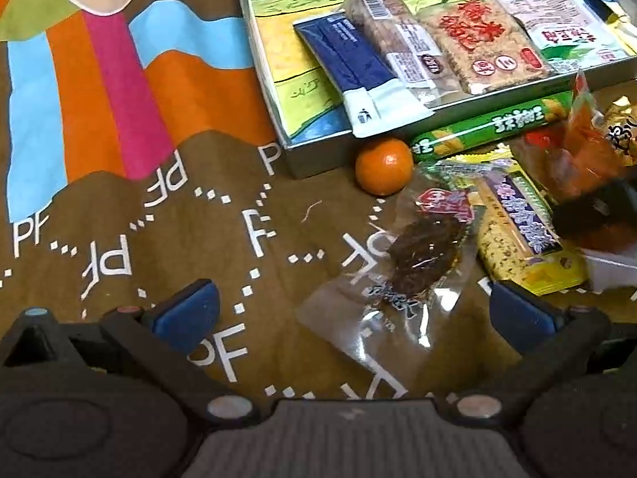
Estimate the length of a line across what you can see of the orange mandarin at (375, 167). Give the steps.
Actual span ≈ 3.3 cm
Edges: (354, 167), (414, 167)
Span in the image = 414 - 354 = 60 px
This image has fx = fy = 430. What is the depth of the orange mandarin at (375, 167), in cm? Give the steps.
Depth = focal length * actual span / span in the image = 430 * 3.3 / 60 = 23.6 cm
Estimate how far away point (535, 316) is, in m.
0.102
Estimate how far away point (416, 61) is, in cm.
26.9
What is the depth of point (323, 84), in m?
0.302
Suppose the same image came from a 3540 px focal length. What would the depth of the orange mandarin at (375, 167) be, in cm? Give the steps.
Depth = focal length * actual span / span in the image = 3540 * 3.3 / 60 = 194.7 cm
